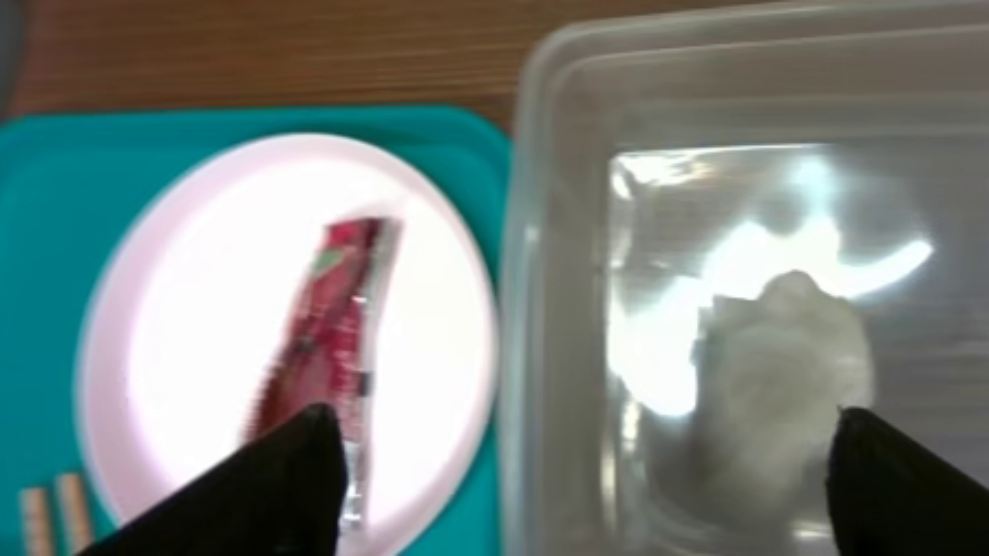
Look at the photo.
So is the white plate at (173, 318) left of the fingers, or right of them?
left

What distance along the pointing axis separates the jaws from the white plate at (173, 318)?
191 millimetres

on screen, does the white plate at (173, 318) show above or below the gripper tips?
above

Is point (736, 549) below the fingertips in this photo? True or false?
true

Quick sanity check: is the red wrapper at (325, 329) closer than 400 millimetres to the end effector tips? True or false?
true

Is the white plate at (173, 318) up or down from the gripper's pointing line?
down

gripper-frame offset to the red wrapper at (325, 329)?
left: 110 millimetres; down: 110 millimetres; forward: 176 millimetres

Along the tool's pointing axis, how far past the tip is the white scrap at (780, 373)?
149 millimetres

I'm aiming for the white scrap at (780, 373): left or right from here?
right

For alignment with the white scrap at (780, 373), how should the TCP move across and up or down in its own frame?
right: 75 millimetres; down: 110 millimetres

